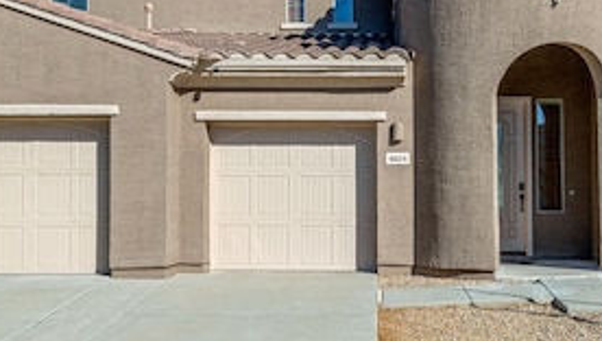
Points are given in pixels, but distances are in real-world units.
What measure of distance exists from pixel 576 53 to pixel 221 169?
5821mm

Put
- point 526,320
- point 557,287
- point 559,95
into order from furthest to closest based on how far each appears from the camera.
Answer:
point 559,95, point 557,287, point 526,320

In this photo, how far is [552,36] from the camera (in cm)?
1229

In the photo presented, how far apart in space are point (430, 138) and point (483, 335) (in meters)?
4.25

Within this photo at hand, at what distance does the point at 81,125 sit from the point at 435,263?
544 cm

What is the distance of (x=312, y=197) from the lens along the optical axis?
510 inches

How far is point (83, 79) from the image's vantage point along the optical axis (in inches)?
480

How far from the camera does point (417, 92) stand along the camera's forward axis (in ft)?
42.0

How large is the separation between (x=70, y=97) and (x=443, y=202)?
551 centimetres

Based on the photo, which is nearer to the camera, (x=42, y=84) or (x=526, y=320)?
(x=526, y=320)

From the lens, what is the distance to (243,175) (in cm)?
1301

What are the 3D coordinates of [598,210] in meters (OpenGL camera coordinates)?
(4.46, -0.60, -12.89)

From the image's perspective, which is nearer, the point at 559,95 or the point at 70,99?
the point at 70,99

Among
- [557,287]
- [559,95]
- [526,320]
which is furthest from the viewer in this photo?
[559,95]

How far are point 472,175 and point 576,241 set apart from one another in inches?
129

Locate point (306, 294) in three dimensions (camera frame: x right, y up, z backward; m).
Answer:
(0.07, -1.56, -11.11)

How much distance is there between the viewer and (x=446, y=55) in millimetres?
12490

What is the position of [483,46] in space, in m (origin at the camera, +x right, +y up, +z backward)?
(2.63, 1.78, -12.33)

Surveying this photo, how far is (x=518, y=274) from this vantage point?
12541 millimetres

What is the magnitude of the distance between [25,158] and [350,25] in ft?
25.3

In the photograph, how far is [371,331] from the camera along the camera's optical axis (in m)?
9.09

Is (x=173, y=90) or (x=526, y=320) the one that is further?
(x=173, y=90)

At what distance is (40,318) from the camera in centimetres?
990
